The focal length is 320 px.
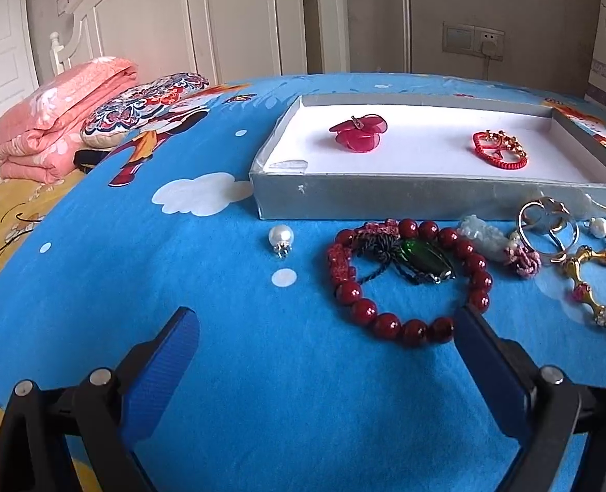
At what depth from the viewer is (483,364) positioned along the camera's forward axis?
8.2 centimetres

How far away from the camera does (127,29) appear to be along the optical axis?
0.888 m

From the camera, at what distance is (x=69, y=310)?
0.507 feet

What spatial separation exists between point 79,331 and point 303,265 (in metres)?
0.134

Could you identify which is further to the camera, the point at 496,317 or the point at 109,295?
the point at 109,295

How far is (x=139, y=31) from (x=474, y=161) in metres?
1.241

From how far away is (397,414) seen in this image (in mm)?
102

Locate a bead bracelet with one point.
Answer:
(405, 280)

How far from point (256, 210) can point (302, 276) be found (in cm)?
6.8

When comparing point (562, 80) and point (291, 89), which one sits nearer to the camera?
point (291, 89)

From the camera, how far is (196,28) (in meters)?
0.823

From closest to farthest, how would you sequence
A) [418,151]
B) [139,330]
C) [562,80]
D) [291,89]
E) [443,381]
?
[443,381]
[139,330]
[418,151]
[291,89]
[562,80]

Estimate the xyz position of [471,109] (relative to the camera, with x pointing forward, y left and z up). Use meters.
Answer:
(0.273, -0.173, 0.139)

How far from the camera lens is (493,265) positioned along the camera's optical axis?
146 millimetres

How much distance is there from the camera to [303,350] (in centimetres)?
12.8

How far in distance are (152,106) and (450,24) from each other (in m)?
0.781

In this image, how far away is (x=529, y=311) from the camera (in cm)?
12.2

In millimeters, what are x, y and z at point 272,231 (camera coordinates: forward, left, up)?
(173, 17, 8)
